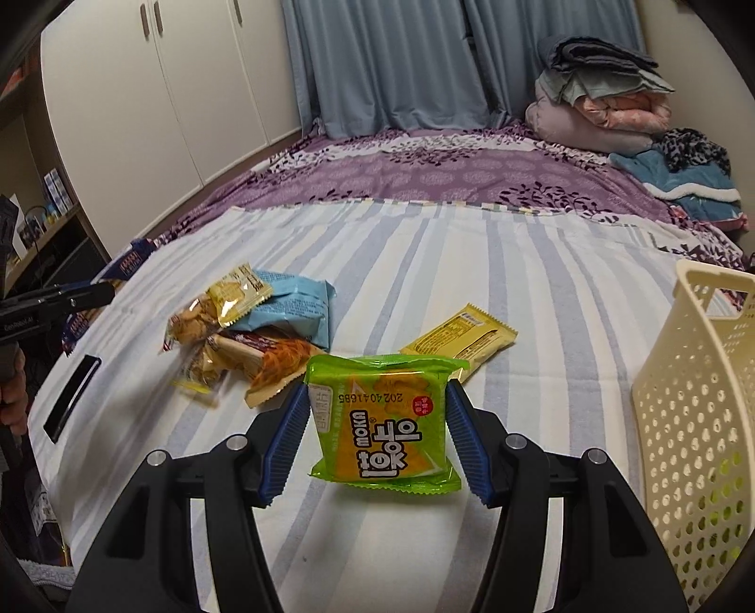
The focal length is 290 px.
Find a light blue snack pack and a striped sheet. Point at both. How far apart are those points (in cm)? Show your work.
Light blue snack pack: pixel (297, 307), depth: about 23.2 cm
Striped sheet: pixel (583, 290), depth: about 24.3 cm
Offset in the image plane: about 27.7 cm
Depth offset = 24.3 - 23.2 = 1.1 cm
Distance = sqrt(offset in the image plane^2 + depth offset^2) = sqrt(27.7^2 + 1.1^2) = 27.7 cm
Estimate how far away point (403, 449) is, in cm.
11.1
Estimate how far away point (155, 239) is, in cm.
70.8
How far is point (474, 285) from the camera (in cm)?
27.7
